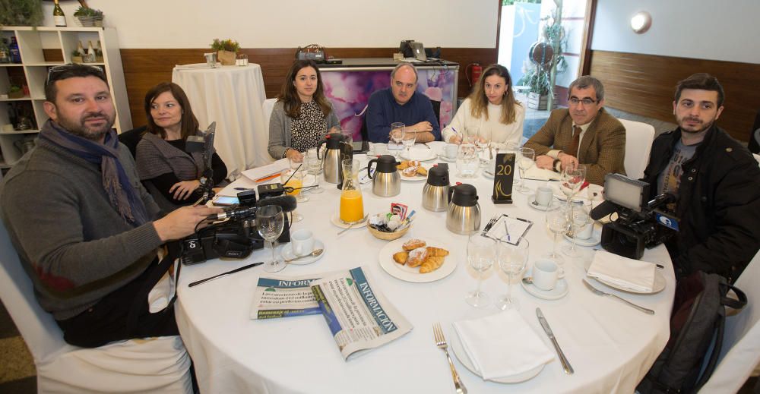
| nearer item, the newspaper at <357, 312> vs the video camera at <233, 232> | The newspaper. |
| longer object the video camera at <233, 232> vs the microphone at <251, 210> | The video camera. |
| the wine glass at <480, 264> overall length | 17.0 cm. |
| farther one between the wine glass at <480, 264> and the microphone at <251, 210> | The microphone. |
